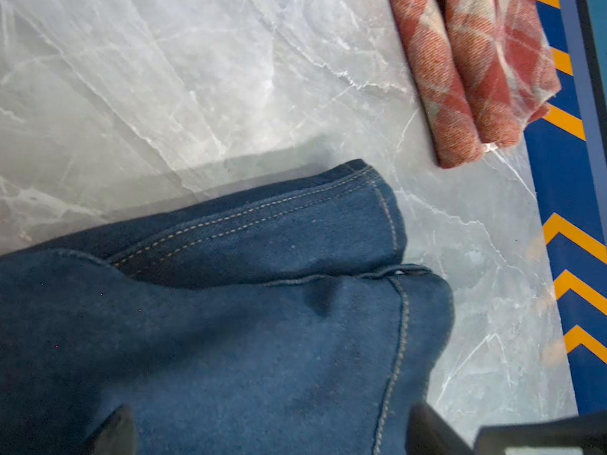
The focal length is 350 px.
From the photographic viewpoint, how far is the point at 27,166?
0.122m

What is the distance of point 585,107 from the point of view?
1.641 ft

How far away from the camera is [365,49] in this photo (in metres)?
0.270

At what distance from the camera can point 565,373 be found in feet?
1.696

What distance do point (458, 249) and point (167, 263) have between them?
286 mm

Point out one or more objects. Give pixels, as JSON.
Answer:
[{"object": "cloth", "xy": [191, 350]}]

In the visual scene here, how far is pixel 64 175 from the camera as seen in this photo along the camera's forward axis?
5.11 inches

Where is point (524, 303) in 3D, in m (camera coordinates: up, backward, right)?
(-0.083, -0.440, 0.256)

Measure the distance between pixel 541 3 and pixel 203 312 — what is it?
601 mm

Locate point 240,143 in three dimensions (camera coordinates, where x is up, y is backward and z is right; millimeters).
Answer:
(42, -186, -34)

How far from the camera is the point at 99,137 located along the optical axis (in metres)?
0.139

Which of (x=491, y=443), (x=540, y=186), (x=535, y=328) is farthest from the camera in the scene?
(x=540, y=186)

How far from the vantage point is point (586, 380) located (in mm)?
589

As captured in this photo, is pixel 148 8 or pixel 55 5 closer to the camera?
pixel 55 5

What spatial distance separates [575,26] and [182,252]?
0.584 meters

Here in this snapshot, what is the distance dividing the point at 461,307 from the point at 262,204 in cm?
25.1

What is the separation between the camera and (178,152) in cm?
16.2

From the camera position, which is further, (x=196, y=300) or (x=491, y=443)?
(x=491, y=443)
